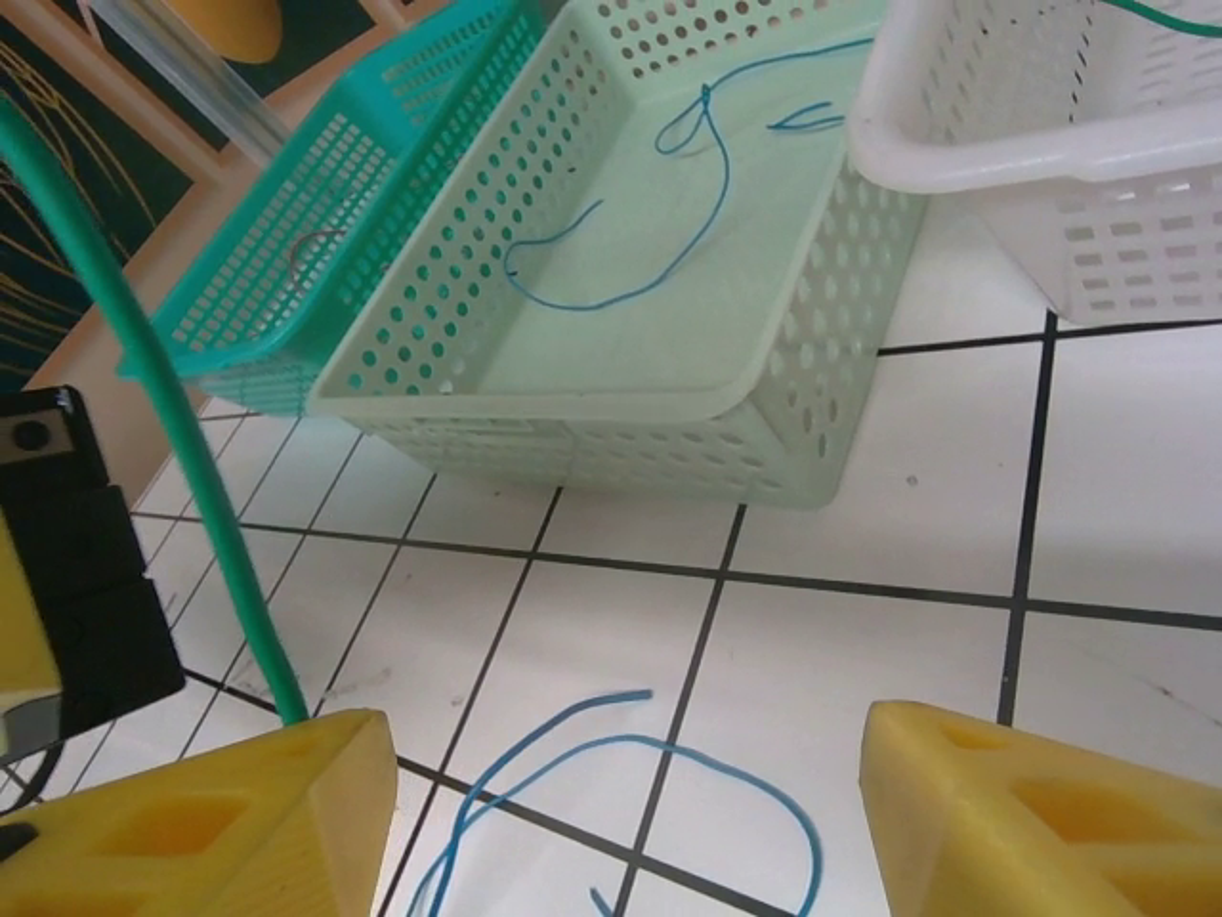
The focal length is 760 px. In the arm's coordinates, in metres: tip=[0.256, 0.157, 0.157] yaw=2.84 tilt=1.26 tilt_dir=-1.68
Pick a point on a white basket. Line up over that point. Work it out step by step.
White basket: pixel (1083, 128)
Spot straight below the gripper: below the image
Offset right in the image ≈ 0.096 m
Offset up in the image ≈ 0.122 m
Image right, in the arm's axes = (cos(yaw), sin(yaw)) = (cos(2.84), sin(2.84)) = (-0.955, 0.297)
Image up, in the arm's axes = (-sin(yaw), cos(yaw)) = (-0.297, -0.955)
Move = offset right × image right + offset up × image up = 0.096 × (-0.955, 0.297) + 0.122 × (-0.297, -0.955) = (-0.128, -0.088) m
New position = tip + move = (0.256, 0.157) + (-0.128, -0.088) = (0.128, 0.069) m
Length of the move = √((-0.128)² + (-0.088)²) = 0.155 m
Lined up before the move (within 0.02 m)? 0.155 ≥ 0.02, so no
